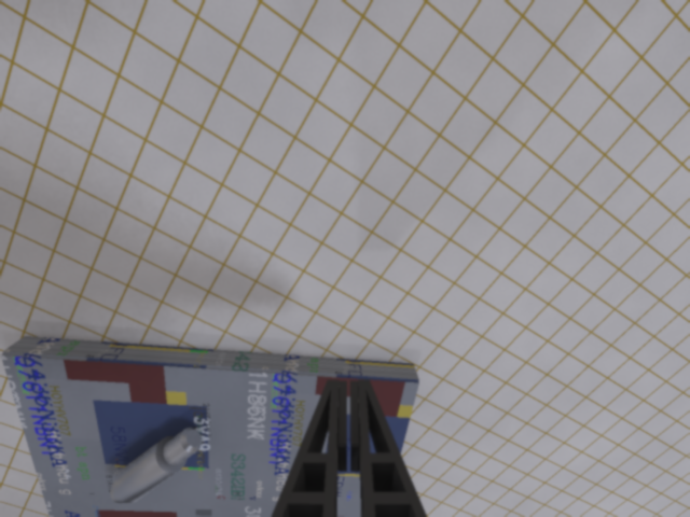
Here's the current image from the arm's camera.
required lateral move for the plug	Left
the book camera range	14.5 centimetres
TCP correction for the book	7.7 centimetres to the left / 3.3 centimetres down
